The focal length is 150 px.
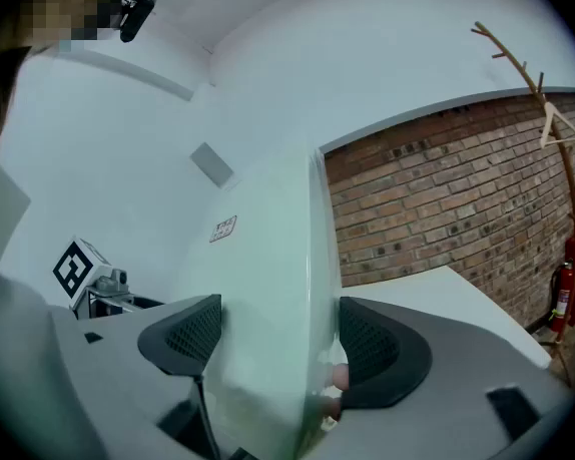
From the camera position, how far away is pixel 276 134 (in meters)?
0.641

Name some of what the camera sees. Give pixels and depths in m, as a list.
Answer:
- board (265, 267): 0.096 m

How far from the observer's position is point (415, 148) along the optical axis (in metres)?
0.505

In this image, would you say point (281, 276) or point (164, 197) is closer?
point (281, 276)

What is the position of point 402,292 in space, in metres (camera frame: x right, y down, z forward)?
(0.455, 0.252, 0.503)

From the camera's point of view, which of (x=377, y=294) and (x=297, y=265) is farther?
(x=377, y=294)

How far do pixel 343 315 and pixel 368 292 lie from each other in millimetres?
662

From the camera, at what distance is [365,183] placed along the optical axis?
2.078 ft

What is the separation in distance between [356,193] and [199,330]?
72.8 centimetres

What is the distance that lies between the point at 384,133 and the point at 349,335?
811 mm

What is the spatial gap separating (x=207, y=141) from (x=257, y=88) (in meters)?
0.426

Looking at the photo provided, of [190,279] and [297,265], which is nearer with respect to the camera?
[297,265]

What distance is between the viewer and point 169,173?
1.845 feet

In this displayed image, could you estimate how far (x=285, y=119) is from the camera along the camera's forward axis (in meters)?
0.612

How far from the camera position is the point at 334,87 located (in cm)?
49.5

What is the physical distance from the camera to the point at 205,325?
7.1 cm

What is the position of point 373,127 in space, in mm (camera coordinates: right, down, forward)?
(348, -405, 487)

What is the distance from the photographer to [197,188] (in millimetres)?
670
